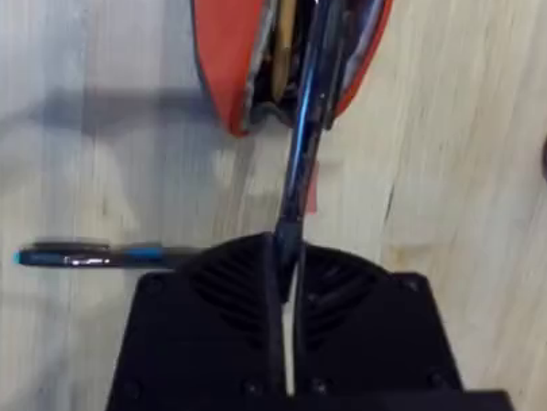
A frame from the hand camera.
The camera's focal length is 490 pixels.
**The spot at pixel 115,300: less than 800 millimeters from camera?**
Yes

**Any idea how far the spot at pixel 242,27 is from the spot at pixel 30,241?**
198 millimeters

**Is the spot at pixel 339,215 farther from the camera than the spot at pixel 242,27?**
Yes

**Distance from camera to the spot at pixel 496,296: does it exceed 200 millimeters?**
Yes

